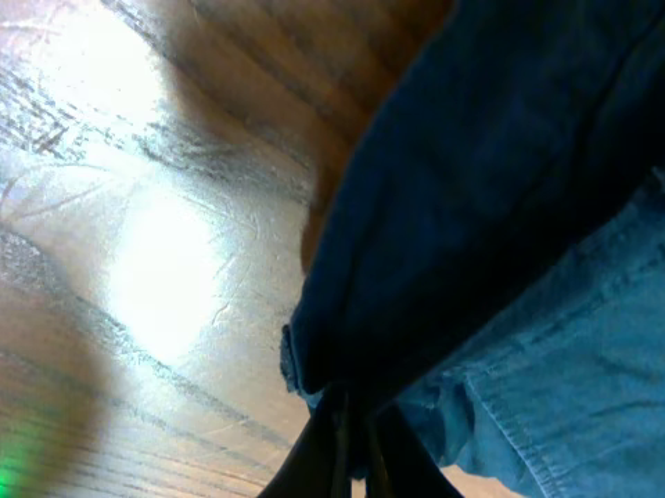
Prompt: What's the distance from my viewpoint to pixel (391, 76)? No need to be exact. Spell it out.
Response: eighty-four millimetres

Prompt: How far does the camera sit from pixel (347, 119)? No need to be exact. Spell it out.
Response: eighty-eight millimetres

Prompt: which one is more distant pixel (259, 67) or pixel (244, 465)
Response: pixel (244, 465)

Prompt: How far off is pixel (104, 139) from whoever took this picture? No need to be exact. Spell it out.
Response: eighty-five millimetres

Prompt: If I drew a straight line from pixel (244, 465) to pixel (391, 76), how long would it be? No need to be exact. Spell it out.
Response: one hundred twenty-seven millimetres

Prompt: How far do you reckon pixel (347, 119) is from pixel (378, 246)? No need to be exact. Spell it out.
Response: twenty-eight millimetres

